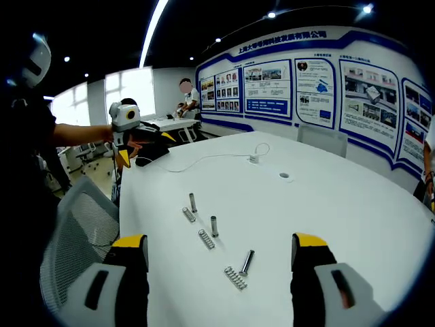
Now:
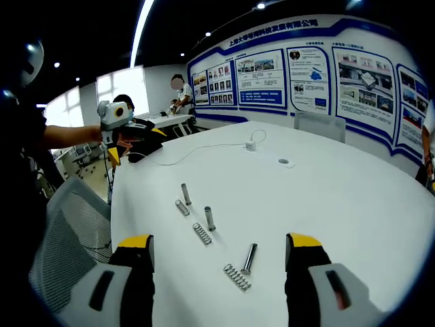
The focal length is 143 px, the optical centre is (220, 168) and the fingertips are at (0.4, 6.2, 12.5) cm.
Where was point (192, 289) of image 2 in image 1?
[196, 287]
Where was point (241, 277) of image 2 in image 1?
[239, 278]
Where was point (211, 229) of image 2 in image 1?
[215, 235]
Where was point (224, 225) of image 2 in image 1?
[227, 231]
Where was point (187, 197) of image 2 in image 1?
[193, 206]
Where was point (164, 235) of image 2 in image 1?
[170, 238]
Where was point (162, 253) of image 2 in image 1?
[168, 256]
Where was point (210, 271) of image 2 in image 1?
[211, 273]
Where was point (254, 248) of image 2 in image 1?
[251, 254]
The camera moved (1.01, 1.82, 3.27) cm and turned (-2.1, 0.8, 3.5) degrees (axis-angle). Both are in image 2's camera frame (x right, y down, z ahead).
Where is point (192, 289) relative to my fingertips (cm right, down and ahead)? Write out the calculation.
Same point in image 1: (196, 287)
Lens distortion: too large to triangulate
Depth by eye: about 15.8 cm
Right of the camera: about -4.2 cm
Down from the camera: about 18.6 cm
From the fingertips = (right, down, depth) - fingertips = (-4.2, 18.6, 15.8) - (0.4, 6.2, 12.5) = (-4.6, 12.4, 3.3) cm
Between the fingers? no
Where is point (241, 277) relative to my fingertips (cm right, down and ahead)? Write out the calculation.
Same point in image 1: (239, 278)
Lens distortion: too large to triangulate
Depth by eye: about 17.3 cm
Right of the camera: about 3.3 cm
Down from the camera: about 16.9 cm
From the fingertips = (right, down, depth) - fingertips = (3.3, 16.9, 17.3) - (0.4, 6.2, 12.5) = (2.9, 10.7, 4.8) cm
Between the fingers? no
